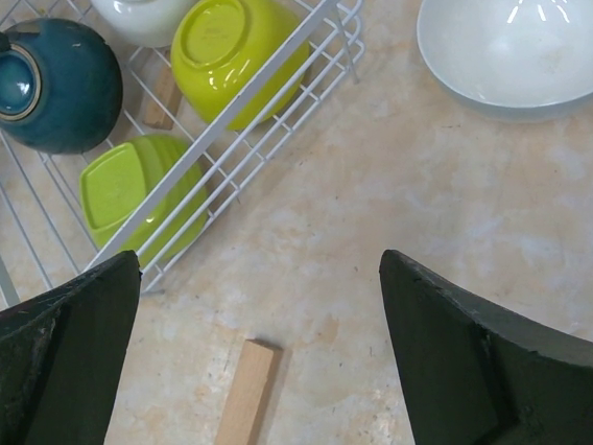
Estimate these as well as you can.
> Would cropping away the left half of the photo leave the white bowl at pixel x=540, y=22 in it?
yes
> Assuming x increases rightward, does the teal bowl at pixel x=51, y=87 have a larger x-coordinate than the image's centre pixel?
no
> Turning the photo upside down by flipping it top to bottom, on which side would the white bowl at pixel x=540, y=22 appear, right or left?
right
